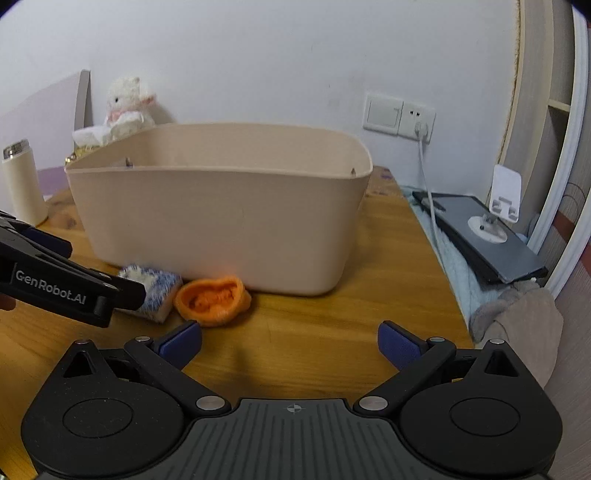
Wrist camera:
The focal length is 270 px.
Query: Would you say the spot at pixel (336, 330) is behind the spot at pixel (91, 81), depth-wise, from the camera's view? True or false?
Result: False
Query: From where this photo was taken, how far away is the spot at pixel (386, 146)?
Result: 60.2 centimetres
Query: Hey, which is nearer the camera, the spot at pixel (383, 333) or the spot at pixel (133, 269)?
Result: The spot at pixel (383, 333)
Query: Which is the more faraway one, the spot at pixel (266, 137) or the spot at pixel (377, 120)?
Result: The spot at pixel (377, 120)
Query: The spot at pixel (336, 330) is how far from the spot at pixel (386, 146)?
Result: 53.9 centimetres
